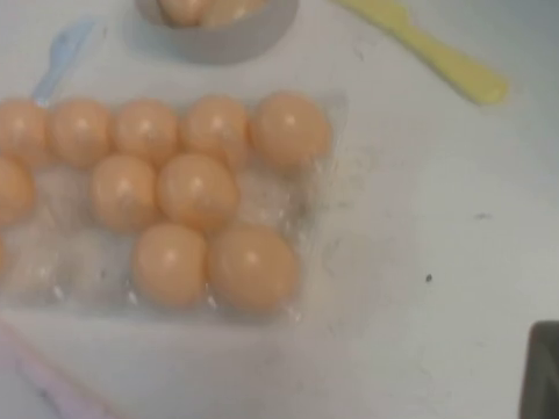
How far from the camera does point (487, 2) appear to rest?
1.540 ft

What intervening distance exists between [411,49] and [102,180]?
0.217m

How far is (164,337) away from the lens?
397 millimetres

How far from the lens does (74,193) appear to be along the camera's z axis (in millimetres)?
456

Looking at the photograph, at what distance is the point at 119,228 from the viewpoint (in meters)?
0.409

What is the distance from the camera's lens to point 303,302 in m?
0.383

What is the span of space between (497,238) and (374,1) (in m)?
0.217

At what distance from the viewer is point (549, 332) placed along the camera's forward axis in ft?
0.353

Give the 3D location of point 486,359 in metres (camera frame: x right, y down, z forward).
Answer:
(0.100, 0.072, 0.334)

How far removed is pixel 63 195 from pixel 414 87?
0.768ft

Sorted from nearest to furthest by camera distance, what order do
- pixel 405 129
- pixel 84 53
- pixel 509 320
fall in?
pixel 509 320 < pixel 405 129 < pixel 84 53

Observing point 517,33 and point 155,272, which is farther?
point 517,33

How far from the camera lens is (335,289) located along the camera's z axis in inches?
15.02

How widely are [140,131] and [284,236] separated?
105 millimetres

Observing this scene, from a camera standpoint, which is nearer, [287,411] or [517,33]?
[287,411]

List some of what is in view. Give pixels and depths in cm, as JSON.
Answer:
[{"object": "egg box", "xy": [61, 266], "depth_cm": 43.9}]

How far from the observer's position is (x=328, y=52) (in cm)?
49.1

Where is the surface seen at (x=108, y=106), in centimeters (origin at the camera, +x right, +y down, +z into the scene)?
(-12.5, -7.6, 52.4)
